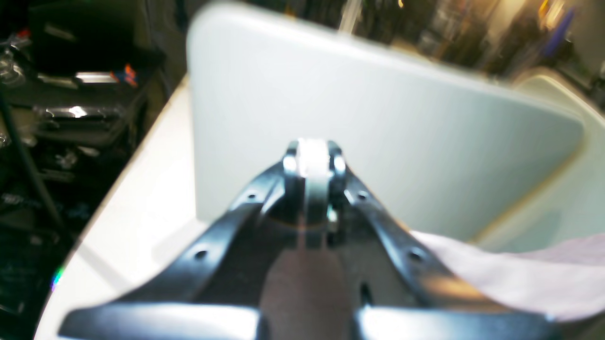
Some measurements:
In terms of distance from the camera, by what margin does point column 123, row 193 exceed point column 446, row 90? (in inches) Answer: 8.3
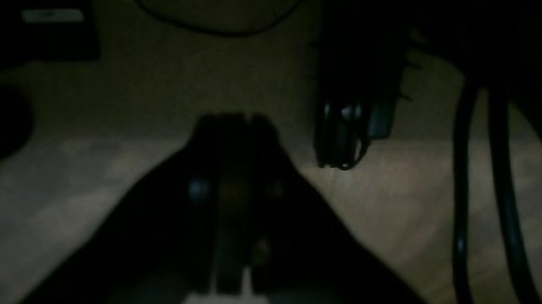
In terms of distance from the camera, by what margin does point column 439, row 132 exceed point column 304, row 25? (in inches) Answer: 5.2
